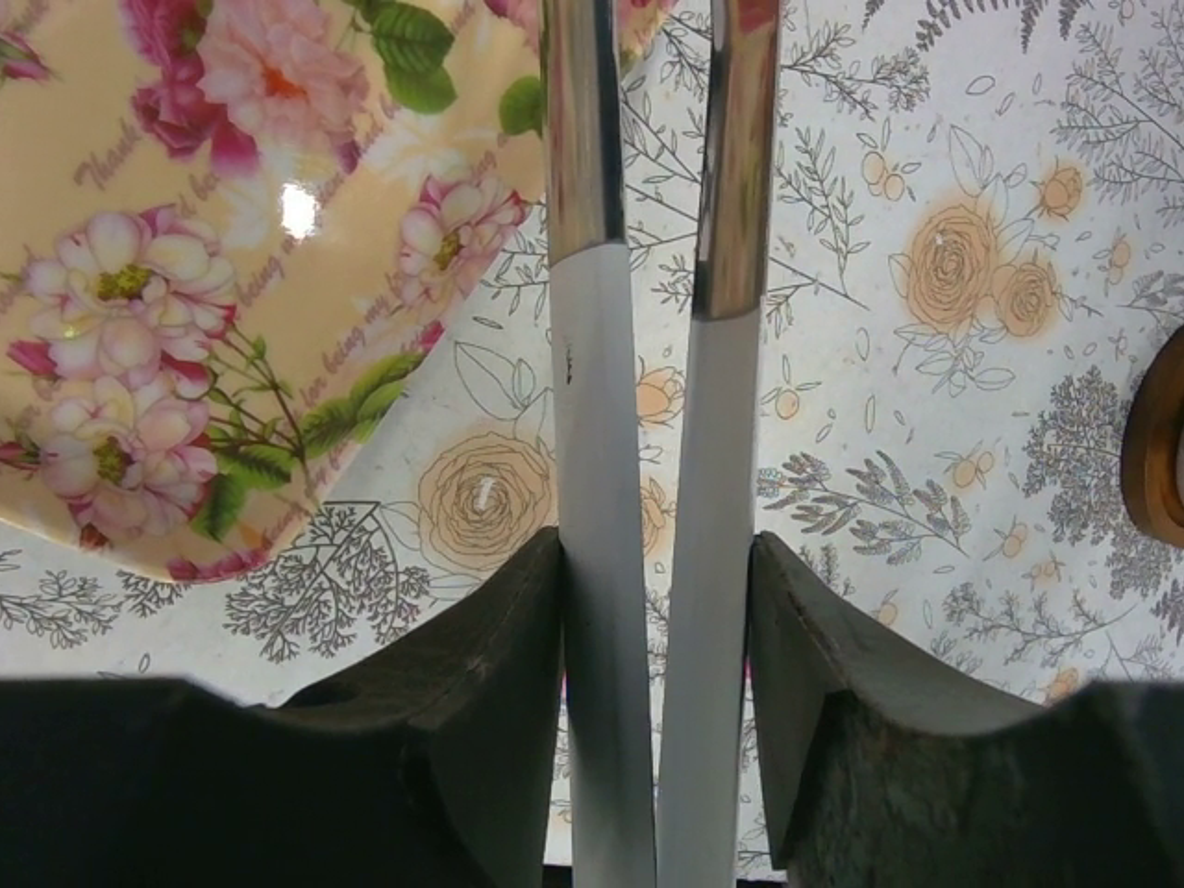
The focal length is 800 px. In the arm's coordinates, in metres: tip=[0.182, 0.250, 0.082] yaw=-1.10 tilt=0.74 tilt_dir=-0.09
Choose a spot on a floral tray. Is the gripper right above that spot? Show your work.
Floral tray: at (206, 189)
Going straight down, the gripper lands at: (658, 551)
Gap right in the picture ≈ -0.070 m
Gap up in the picture ≈ 0.067 m
Picture right, in the arm's axes = (cos(yaw), sin(yaw)) = (cos(-1.10), sin(-1.10)) = (0.454, -0.891)
Picture up, in the arm's axes = (-sin(yaw), cos(yaw)) = (0.891, 0.454)
Move = gap right · picture right + gap up · picture up = -0.070 · (0.454, -0.891) + 0.067 · (0.891, 0.454) = (0.028, 0.093) m
New position = tip + move = (0.182, 0.250) + (0.028, 0.093) = (0.210, 0.343) m
Length of the move = √(0.028² + 0.093²) = 0.097 m
Lined up (within 0.02 m)? 0.097 ≥ 0.02, so no
